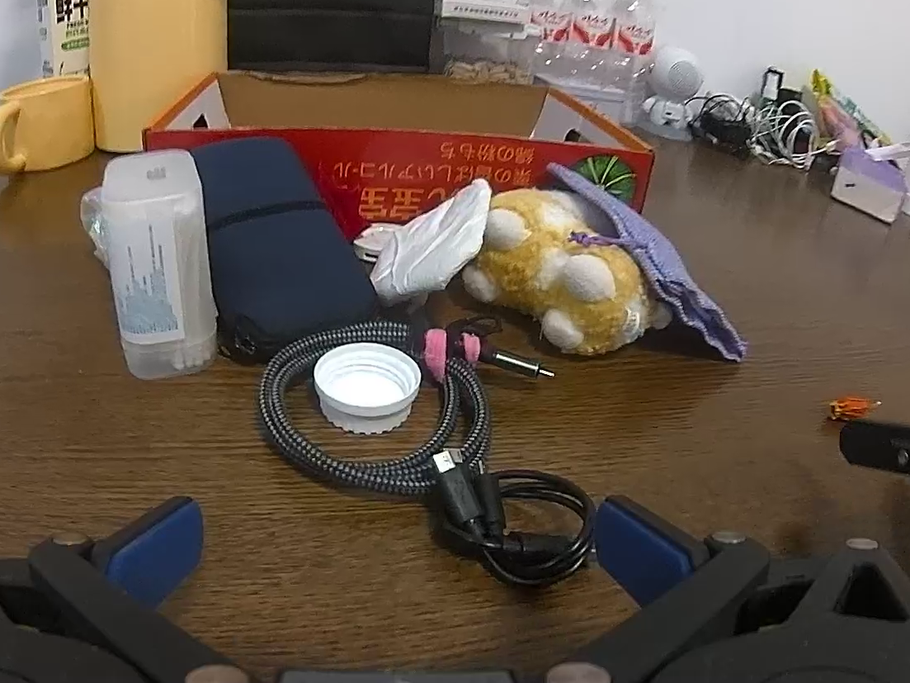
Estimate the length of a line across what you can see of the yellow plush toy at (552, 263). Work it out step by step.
True size: about 9.6 cm
Edges: (487, 223), (656, 326)
Size in the image = sqrt((656 - 487)^2 + (326 - 223)^2) = 198 px
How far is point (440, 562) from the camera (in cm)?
18.9
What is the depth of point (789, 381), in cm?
28.7
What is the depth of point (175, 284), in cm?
23.4
